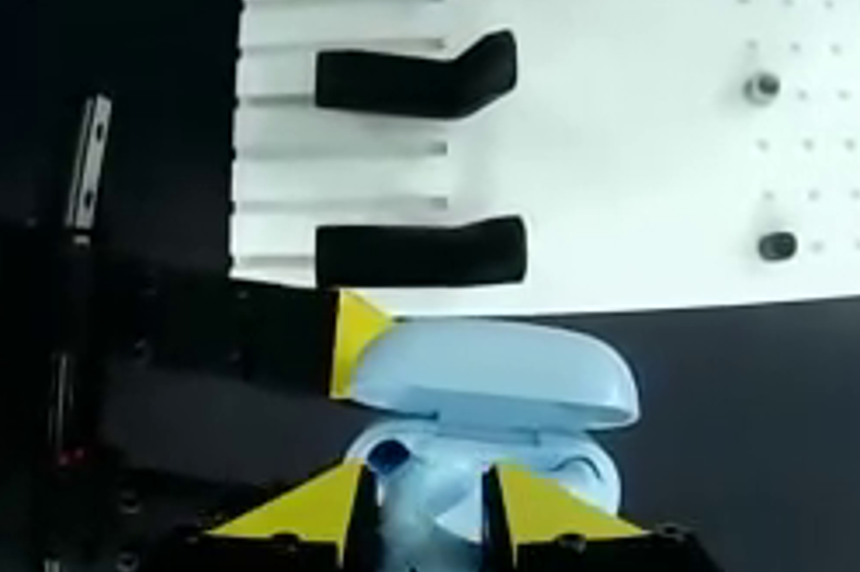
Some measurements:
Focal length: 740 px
length (the lid at column 514, row 376)	4.6 cm
the lid at column 514, row 376 depth from viewpoint	11.5 cm
direct distance the lid at column 514, row 376–the white board at column 636, row 157	16.5 cm
the lid at column 514, row 376 width (real)	1.8 cm
